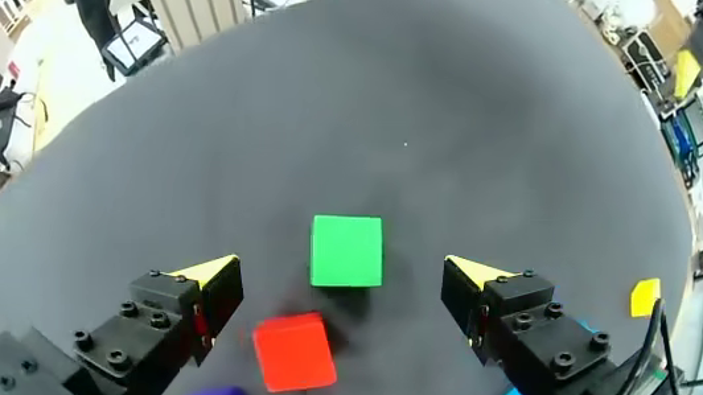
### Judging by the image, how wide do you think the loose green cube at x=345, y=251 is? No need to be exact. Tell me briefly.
Around 3 centimetres, I'd say.

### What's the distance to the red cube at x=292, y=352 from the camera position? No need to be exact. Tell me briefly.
Roughly 9 centimetres.

